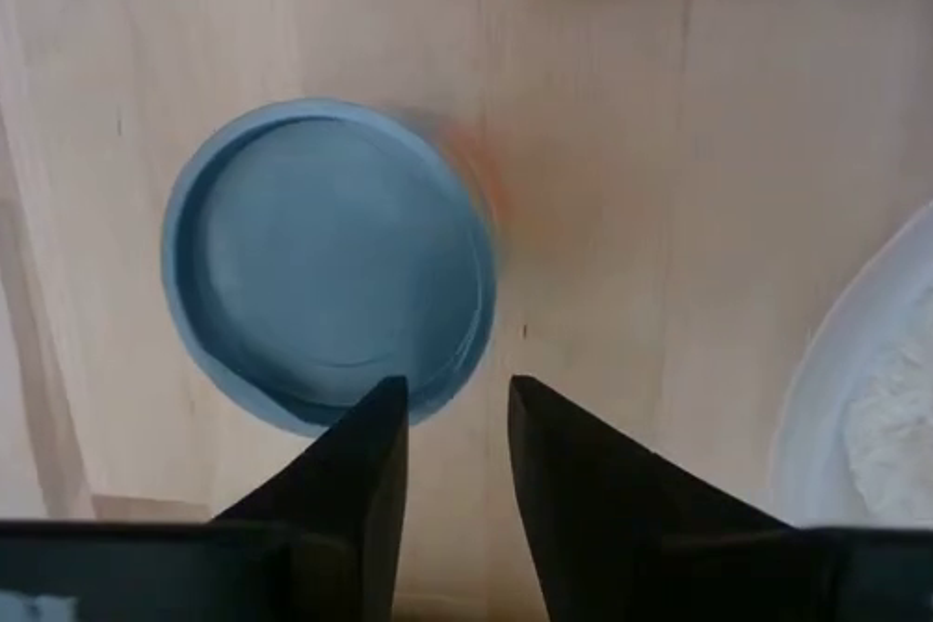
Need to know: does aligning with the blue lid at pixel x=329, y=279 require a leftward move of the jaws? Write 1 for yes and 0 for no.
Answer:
1
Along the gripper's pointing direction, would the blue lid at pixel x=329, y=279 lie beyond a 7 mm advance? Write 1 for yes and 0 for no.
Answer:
1
